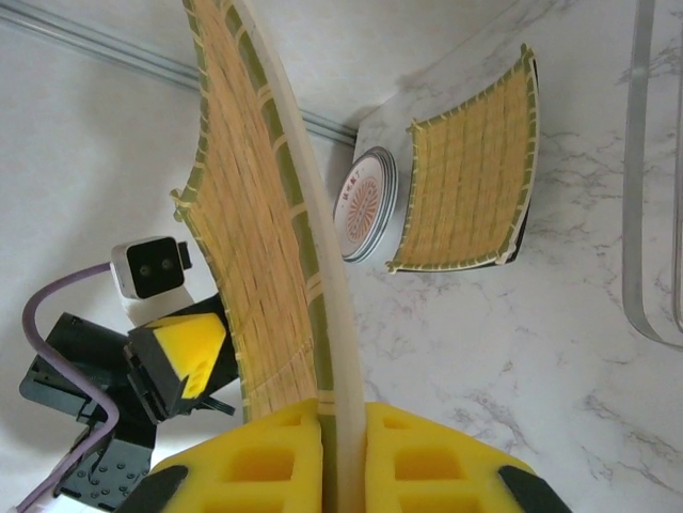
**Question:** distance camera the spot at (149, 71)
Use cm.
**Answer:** 75.9 cm

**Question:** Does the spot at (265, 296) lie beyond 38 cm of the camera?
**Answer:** no

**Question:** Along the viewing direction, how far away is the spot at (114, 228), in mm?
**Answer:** 737 mm

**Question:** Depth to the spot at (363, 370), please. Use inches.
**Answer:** 25.4 in

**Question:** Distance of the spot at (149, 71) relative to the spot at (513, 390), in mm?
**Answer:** 782 mm

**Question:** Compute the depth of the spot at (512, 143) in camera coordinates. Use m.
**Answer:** 0.427 m

